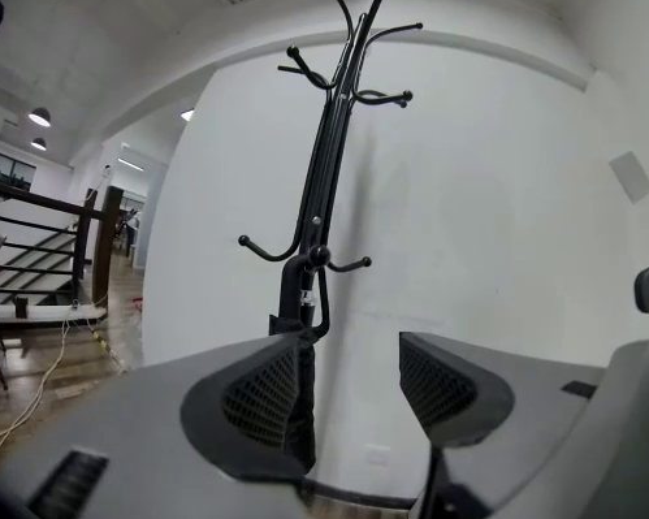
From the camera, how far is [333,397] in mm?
606

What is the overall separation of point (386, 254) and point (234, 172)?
28.06 inches

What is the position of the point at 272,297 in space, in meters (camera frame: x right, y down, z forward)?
(-0.181, 0.132, 0.684)

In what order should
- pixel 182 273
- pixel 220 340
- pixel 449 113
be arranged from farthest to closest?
1. pixel 182 273
2. pixel 220 340
3. pixel 449 113

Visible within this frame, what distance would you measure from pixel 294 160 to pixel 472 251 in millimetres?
700

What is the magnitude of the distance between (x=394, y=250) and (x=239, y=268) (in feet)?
1.835

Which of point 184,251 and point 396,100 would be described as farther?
point 184,251

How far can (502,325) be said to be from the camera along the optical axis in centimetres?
45.8

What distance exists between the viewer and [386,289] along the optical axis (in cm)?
57.6

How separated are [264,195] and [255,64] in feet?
3.127

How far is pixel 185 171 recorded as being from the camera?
2.913 ft

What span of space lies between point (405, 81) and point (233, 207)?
89.9cm

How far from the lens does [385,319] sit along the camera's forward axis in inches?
22.54

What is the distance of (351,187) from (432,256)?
345mm

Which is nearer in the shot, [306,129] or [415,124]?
[415,124]

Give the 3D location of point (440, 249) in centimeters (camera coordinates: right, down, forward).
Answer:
(34.9, -2.5, 53.2)

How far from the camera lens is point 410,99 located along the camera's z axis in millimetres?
282

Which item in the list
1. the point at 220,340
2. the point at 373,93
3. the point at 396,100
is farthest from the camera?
the point at 220,340

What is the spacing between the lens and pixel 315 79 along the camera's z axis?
0.272 metres

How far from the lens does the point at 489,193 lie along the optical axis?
48.4 cm

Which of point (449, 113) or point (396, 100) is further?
point (449, 113)

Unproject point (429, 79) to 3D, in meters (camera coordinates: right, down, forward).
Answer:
(0.426, -0.748, 0.545)

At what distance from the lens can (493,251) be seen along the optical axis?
479mm
